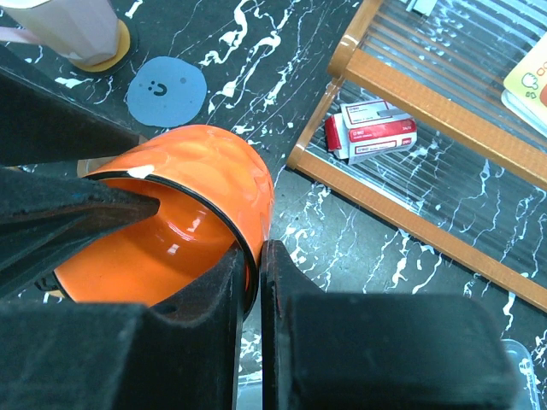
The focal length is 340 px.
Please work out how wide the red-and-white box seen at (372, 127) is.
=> 5.6 cm
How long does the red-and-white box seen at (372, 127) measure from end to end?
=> 8.7 cm
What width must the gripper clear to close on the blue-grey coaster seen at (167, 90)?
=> 8.2 cm
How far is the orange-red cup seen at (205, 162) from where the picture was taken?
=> 13.4 cm
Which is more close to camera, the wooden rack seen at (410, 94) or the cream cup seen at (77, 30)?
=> The wooden rack
